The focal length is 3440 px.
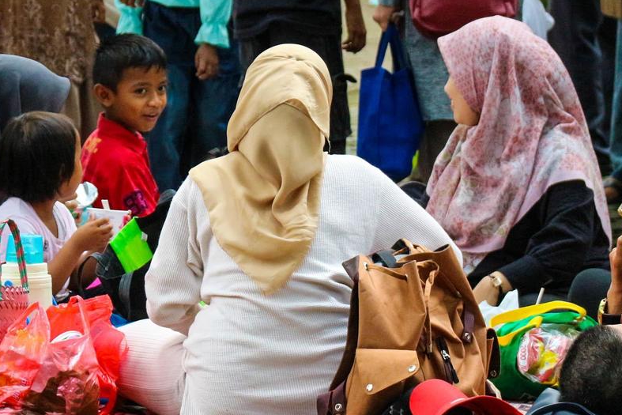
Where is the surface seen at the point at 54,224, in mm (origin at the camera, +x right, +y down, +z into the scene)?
(-827, 56, 11110)

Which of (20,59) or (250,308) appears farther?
(20,59)

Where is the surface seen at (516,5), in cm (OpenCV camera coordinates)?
(81, -80, 1361)

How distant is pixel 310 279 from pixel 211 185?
406 millimetres

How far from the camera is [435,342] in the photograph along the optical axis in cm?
900

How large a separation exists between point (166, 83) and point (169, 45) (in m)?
1.59

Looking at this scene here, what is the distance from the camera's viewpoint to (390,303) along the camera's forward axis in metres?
8.74

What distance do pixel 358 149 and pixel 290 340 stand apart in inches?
178

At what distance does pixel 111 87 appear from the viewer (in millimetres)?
12815

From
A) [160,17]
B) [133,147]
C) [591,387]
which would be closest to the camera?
[591,387]

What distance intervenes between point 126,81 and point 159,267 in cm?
345

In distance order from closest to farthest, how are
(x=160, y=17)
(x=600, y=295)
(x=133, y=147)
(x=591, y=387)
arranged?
1. (x=591, y=387)
2. (x=600, y=295)
3. (x=133, y=147)
4. (x=160, y=17)

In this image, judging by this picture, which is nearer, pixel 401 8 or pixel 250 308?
pixel 250 308

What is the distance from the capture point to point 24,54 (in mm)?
15688

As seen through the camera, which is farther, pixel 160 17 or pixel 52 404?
pixel 160 17

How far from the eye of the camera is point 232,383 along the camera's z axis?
9.02 m

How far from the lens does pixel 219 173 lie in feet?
30.3

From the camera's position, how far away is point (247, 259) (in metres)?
9.06

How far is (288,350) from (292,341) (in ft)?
0.13

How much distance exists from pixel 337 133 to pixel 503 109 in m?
2.55

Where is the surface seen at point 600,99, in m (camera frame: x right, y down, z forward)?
(1.38, -0.52, 16.46)

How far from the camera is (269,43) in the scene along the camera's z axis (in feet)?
45.5

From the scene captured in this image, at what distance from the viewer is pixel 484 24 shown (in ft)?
38.3
